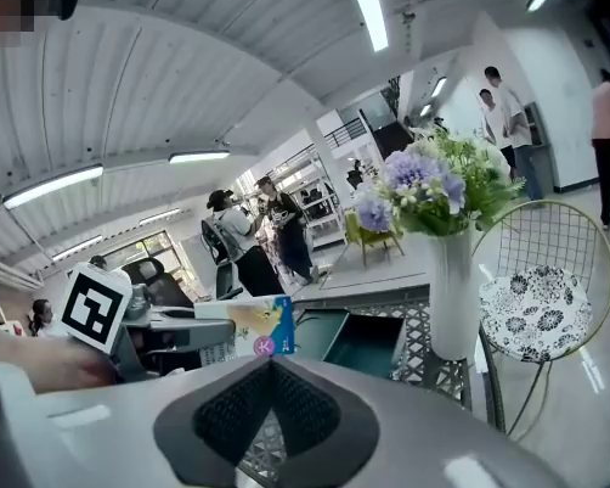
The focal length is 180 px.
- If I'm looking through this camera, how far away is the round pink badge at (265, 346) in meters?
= 0.22
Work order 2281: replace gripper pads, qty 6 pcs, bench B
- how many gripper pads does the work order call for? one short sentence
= The work order calls for 6 pcs.
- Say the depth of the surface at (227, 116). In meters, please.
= 2.47
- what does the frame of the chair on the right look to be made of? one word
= Metal
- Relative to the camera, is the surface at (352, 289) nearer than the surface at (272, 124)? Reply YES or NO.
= YES
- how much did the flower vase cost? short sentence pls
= I can't tell the vase's price from a photo.
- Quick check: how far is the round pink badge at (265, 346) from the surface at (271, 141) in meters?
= 4.59
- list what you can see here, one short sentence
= A vase of flowers, a wire chair with a patterned cushion, a dark green open box, a colorful carton, a black-and-white square marker, several people and ceiling lights.
